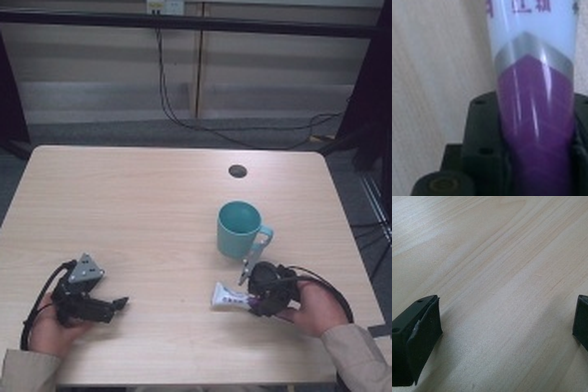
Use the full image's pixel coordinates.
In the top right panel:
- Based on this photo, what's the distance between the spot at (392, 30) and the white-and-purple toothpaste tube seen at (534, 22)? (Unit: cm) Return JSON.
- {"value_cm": 4.9}
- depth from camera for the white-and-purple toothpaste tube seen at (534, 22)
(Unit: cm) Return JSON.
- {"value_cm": 8.0}
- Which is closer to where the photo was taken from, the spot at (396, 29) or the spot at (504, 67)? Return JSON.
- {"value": "spot at (504, 67)"}
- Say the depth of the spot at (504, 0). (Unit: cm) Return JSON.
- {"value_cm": 8.0}
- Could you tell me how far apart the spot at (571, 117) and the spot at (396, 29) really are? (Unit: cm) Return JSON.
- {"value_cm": 5.8}
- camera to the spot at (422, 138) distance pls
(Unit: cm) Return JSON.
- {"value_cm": 11.4}
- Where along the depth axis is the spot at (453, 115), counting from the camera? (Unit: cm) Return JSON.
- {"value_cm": 11.3}
